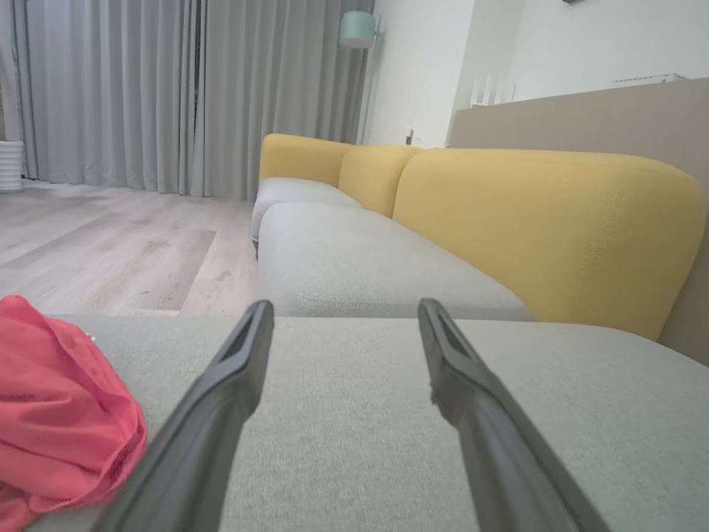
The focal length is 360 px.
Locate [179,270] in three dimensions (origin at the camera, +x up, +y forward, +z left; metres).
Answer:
(-0.022, 1.549, 0.768)

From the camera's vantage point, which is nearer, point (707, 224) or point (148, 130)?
point (707, 224)

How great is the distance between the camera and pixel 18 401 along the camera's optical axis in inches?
7.37

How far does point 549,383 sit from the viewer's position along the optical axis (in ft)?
1.260

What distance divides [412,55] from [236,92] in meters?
1.688

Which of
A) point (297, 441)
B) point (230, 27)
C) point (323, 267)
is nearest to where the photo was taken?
point (297, 441)

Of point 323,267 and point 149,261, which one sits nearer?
point 323,267

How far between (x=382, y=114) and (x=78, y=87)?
8.498 feet

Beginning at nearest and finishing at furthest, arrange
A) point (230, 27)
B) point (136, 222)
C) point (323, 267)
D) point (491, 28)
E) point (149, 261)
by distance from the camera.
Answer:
point (323, 267)
point (149, 261)
point (491, 28)
point (136, 222)
point (230, 27)

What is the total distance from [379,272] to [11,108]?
3728mm

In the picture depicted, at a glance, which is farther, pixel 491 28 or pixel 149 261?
pixel 491 28

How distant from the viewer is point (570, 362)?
1.476 feet

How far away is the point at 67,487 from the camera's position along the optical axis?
178mm

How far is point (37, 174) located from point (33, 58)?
37.20 inches

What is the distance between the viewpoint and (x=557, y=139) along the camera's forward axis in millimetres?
1252

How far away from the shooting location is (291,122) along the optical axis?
3.500 metres

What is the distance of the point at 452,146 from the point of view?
192.7 centimetres

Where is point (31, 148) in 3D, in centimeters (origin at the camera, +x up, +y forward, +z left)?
(101.7, 296.4, 278.6)

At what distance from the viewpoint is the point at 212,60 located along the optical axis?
3.178 metres

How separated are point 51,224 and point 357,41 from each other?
2.554 metres

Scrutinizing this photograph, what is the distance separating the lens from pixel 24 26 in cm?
272.6

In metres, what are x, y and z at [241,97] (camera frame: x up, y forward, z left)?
(1.543, 3.325, 1.042)

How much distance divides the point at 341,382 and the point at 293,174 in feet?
8.651
